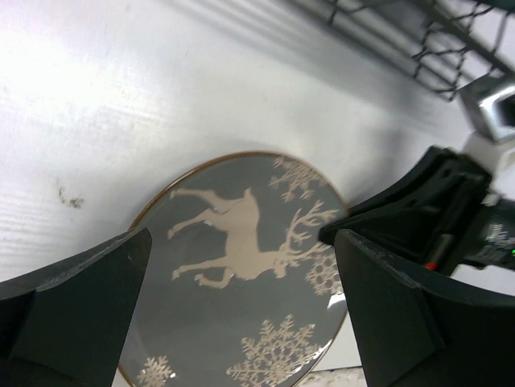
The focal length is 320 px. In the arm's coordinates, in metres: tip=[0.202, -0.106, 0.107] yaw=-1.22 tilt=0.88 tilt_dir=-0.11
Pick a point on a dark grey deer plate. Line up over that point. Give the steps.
Dark grey deer plate: at (241, 266)
Spot straight below the gripper: (188, 209)
Error right in the image ~ 0.046 m
Error up in the image ~ -0.052 m
Image right, in the arm's axes = (cos(yaw), sin(yaw)) = (cos(-1.22), sin(-1.22)) = (0.344, -0.939)
Image up, in the arm's axes = (-sin(yaw), cos(yaw)) = (0.939, 0.344)
Move = error right * image right + error up * image up = 0.046 * (0.344, -0.939) + (-0.052) * (0.939, 0.344) = (-0.033, -0.061) m
Goal = tip + move = (0.202, -0.106) + (-0.033, -0.061) = (0.169, -0.167) m
Length of the move = sqrt((-0.033)**2 + (-0.061)**2) = 0.069 m
Lined up before moving (within 0.02 m)? 0.069 >= 0.02, so no
